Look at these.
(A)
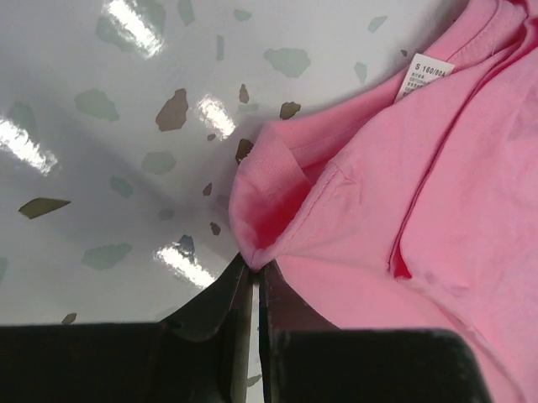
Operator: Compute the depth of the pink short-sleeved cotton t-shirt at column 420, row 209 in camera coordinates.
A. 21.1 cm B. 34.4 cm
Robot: A
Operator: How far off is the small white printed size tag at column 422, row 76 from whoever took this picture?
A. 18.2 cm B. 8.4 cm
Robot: A
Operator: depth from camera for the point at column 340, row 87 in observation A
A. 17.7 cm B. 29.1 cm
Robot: A
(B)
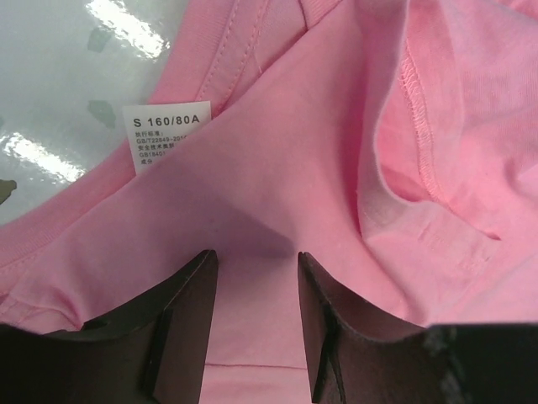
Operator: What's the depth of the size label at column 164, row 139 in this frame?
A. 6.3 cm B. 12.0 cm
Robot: B
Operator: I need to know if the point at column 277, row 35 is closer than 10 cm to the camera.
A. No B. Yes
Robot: A
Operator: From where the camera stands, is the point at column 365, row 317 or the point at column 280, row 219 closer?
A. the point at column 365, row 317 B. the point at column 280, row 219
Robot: A
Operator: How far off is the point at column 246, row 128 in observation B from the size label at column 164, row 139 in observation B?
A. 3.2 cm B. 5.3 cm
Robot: A
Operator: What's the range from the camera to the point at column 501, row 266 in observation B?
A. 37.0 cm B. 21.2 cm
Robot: B
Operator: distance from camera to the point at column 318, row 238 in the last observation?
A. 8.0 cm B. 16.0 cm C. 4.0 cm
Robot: B
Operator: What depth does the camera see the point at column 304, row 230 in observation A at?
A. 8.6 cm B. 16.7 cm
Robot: B
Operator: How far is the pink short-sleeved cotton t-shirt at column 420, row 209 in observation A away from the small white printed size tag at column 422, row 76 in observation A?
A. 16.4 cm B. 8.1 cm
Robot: B
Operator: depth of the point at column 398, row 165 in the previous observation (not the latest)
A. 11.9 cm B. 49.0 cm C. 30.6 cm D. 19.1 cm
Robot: D
